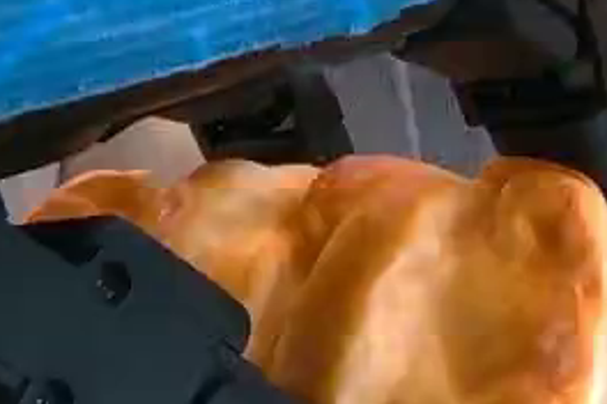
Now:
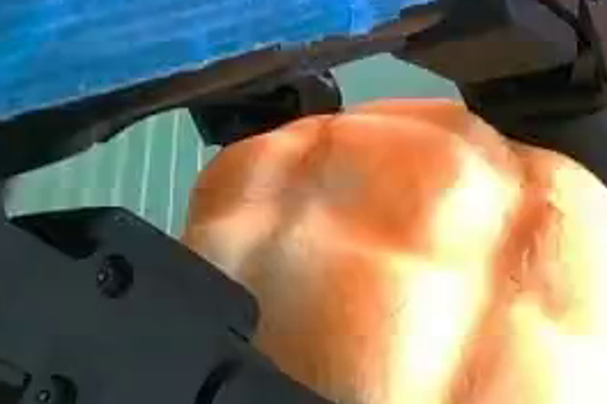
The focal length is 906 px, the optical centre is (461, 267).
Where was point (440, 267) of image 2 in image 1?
moved
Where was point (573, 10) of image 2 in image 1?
on the gripper
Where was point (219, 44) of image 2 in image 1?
on the gripper
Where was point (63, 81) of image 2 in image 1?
on the gripper
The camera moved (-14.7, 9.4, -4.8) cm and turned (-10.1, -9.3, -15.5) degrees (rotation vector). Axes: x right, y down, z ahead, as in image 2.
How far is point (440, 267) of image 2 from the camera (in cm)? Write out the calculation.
Match in image 1: it moved, so can't triangulate
Depth by eye ≈ 11.4 cm
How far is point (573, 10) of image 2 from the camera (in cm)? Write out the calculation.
Match in image 1: it moves with the camera, so can't triangulate
Depth by eye ≈ 11.9 cm
